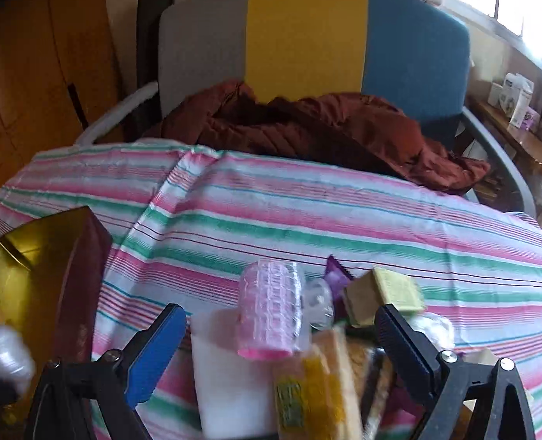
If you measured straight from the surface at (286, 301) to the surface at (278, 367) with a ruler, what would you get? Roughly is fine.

Approx. 47 mm.

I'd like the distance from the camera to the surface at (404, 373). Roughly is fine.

Approx. 68 mm.

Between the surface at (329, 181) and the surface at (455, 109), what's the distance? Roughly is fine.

Approx. 690 mm.

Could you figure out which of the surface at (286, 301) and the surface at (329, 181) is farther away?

The surface at (329, 181).

